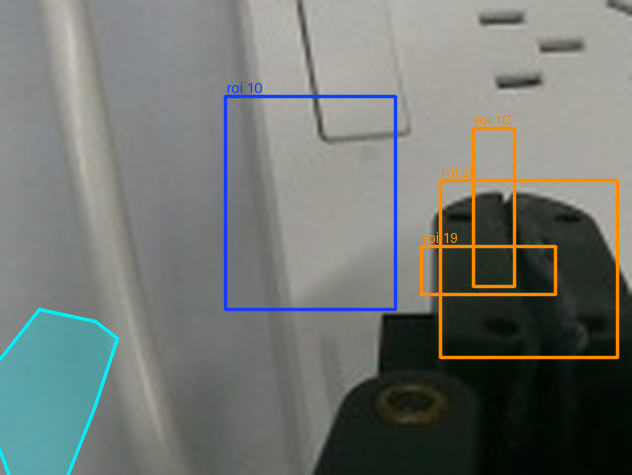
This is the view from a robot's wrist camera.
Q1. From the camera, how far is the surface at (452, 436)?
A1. 6.8 centimeters

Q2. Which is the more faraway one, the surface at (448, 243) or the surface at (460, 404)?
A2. the surface at (448, 243)

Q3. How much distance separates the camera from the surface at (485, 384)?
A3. 7.8 centimeters

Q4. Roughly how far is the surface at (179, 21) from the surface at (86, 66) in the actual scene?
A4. 4.3 centimeters

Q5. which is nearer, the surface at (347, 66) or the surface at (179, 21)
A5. the surface at (347, 66)

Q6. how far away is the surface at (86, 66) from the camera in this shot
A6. 13.4 centimeters

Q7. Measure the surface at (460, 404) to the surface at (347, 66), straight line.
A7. 7.7 centimeters

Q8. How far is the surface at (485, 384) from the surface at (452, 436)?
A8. 1.1 centimeters

